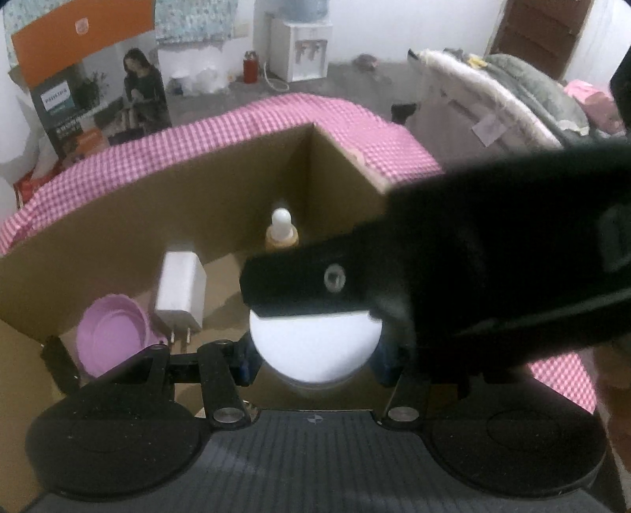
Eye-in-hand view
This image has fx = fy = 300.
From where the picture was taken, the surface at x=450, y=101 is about 50.4 centimetres away.
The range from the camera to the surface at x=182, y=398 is 17.7 centimetres.
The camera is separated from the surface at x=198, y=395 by 17.9 centimetres.
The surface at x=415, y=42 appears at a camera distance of 162.5 centimetres.
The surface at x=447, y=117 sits 53.2 centimetres from the camera.
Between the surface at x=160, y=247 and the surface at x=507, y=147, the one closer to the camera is the surface at x=160, y=247.
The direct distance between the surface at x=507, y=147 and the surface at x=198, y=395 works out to 58.8 centimetres.
